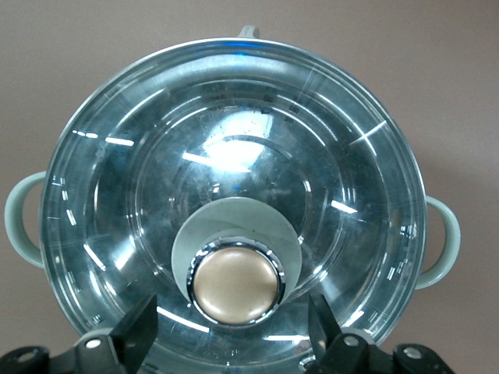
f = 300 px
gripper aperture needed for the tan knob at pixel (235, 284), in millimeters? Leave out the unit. 39
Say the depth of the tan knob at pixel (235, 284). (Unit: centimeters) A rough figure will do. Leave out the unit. 14
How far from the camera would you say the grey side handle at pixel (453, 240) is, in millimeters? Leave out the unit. 213
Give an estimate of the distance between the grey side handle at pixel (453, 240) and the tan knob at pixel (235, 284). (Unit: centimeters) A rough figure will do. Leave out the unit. 17
